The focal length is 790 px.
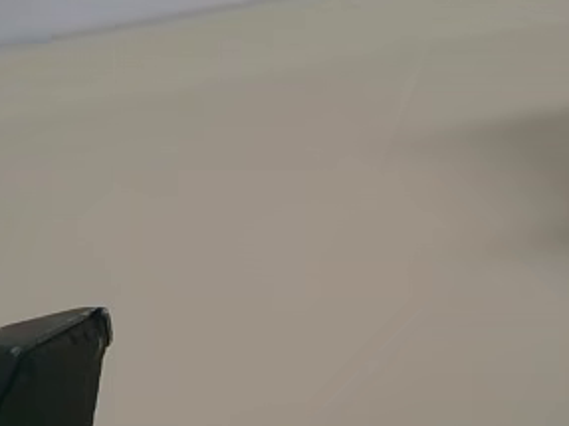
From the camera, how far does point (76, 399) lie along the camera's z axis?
0.296 ft

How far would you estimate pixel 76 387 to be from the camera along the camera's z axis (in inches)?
3.56

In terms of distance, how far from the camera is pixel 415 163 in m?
0.33

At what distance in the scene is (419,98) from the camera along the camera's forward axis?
400 mm

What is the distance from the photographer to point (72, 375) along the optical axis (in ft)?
0.29

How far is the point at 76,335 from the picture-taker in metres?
0.09
